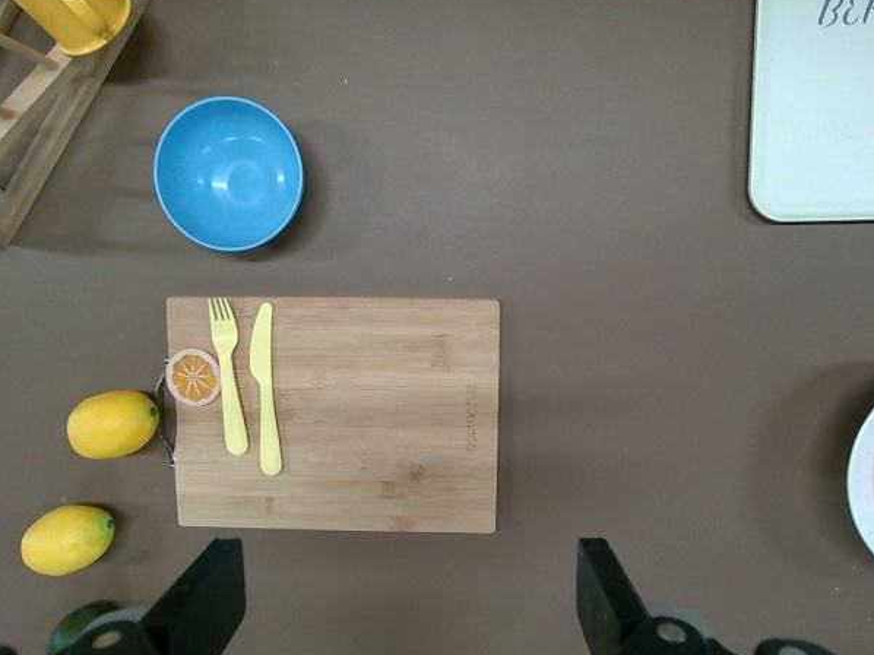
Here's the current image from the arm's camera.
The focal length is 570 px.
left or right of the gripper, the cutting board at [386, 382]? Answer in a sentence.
Compared with the jaws, the cutting board at [386, 382] is off to the left.

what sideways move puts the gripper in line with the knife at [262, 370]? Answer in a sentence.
Relative to the jaws, the side-to-side position of the knife at [262, 370] is 17.4 centimeters left.

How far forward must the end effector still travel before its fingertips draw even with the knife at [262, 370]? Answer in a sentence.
The remaining forward travel before the fingers are even with the knife at [262, 370] is 39.7 centimeters.

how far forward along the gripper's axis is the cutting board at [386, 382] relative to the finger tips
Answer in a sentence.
For the fingertips to be even with the cutting board at [386, 382], the arm must advance 39.8 centimeters.

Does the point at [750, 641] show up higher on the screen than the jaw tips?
No.

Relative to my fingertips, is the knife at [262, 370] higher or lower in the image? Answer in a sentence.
In the image, the knife at [262, 370] appears higher than the fingertips.

